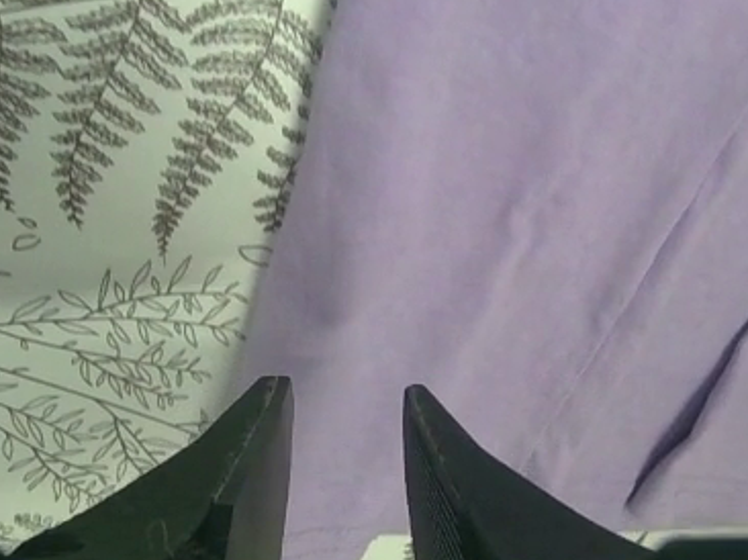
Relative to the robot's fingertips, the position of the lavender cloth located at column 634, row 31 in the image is higher.
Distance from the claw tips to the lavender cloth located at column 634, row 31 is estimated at 4 in.
